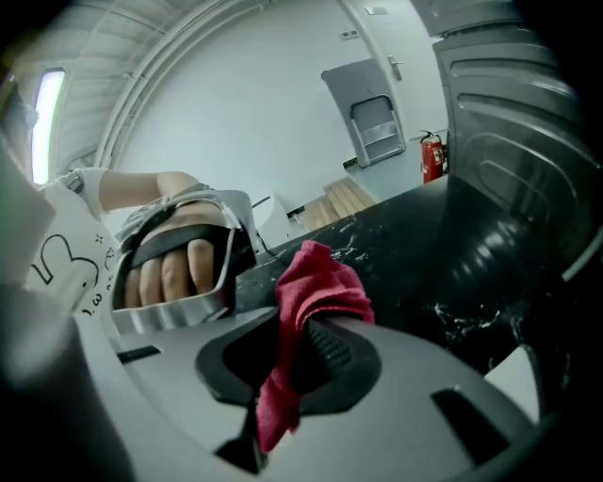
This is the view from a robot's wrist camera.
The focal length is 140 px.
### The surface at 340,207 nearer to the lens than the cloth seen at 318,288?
Nope

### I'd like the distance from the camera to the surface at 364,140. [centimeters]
125.9 centimeters

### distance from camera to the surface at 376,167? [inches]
55.3 inches

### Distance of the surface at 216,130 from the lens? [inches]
50.3 inches

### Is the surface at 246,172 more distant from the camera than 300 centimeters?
Nope

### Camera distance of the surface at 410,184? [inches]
39.4 inches

